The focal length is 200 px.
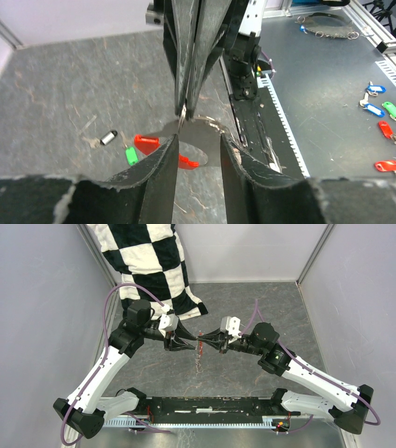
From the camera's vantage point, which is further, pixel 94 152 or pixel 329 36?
pixel 329 36

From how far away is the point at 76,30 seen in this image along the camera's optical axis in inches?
29.12

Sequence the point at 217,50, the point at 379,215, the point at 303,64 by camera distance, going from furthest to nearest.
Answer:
the point at 303,64
the point at 217,50
the point at 379,215

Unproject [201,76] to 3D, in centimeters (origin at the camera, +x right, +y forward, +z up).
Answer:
(0.0, 12.5, 2.2)

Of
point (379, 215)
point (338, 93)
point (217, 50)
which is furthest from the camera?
point (338, 93)

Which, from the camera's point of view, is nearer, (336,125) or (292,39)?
(336,125)

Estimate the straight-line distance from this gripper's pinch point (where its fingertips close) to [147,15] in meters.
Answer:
0.11

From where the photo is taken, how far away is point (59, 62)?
0.67 meters

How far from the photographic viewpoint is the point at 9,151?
1.645 feet

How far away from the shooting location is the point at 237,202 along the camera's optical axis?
7.7 cm

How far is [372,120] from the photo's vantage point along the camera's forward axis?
1.661ft

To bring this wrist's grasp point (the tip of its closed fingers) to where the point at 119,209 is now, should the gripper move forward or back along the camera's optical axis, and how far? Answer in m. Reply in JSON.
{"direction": "back", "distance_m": 0.101}

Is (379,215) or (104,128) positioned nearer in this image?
(379,215)

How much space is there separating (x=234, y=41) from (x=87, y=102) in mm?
533

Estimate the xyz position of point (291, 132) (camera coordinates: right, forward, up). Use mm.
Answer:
(224, 499, -50)

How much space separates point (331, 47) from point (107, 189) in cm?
79.1

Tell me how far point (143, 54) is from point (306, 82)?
0.52m

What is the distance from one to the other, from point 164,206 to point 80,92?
61.7 centimetres

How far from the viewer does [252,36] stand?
18.40 inches

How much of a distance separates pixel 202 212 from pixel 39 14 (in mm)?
811

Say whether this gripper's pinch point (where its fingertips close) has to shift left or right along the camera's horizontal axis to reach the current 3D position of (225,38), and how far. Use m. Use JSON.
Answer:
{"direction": "right", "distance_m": 0.022}

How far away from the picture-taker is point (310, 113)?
52.6cm

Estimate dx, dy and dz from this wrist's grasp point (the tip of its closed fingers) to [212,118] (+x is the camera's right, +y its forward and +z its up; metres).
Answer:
(0.033, 0.381, 0.004)

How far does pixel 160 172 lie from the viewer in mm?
82

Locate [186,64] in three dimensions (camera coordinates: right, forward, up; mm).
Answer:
(-9, 121, 29)

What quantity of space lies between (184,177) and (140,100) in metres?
0.25

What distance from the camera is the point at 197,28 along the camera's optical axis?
12.0 centimetres
